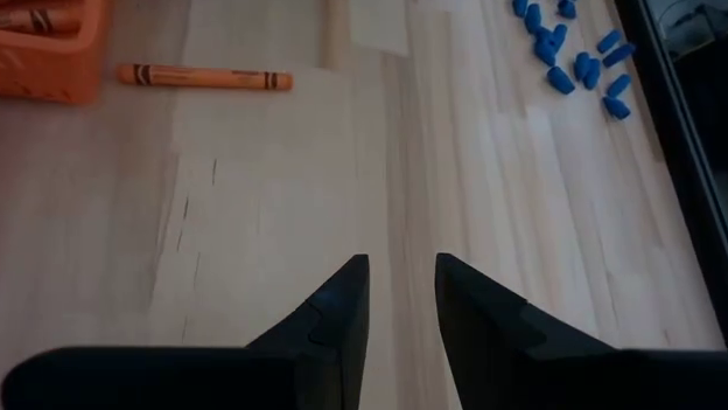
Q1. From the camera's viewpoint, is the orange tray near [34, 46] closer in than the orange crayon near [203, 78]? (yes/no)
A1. yes

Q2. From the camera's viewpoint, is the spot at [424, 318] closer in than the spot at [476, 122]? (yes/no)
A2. yes

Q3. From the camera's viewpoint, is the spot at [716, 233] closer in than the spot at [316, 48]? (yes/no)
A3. no

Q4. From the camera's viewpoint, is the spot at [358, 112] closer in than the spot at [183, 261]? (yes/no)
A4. no

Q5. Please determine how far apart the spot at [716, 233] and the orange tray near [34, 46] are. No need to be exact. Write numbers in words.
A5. seventeen inches

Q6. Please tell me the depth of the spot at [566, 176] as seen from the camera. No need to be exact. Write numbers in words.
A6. eleven inches

